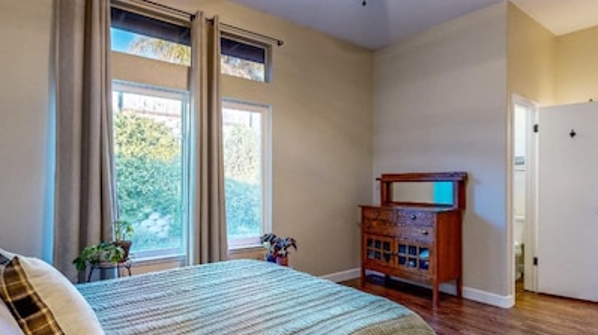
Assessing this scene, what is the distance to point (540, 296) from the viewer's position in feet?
12.2

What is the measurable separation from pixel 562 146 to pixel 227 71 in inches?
134

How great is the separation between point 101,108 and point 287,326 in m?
2.17

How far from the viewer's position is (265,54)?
3.89 metres

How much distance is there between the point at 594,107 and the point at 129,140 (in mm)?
4246

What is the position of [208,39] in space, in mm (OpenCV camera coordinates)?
(-805, -1126, 3377)

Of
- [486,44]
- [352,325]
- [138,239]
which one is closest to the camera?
[352,325]

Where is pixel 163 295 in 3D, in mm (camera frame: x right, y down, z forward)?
(-623, 587, 1705)

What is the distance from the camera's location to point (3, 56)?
2523 millimetres

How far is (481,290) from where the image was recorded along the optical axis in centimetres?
358

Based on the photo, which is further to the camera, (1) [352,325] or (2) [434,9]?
(2) [434,9]

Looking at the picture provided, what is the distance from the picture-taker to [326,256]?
4.24 m

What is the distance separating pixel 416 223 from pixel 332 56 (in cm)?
211

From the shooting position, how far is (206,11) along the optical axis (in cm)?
343

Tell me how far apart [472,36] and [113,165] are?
3453 mm

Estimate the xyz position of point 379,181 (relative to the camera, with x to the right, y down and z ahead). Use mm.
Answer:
(976, 170, 4548)

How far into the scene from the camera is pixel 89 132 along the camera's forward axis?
266cm

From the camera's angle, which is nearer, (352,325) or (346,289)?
(352,325)

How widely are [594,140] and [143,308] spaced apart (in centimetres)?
412

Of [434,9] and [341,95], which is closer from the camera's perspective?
[434,9]

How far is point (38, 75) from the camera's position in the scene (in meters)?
2.65

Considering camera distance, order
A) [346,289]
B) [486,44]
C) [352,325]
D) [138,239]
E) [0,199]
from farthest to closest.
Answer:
[486,44], [138,239], [0,199], [346,289], [352,325]

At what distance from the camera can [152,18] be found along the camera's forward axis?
319cm
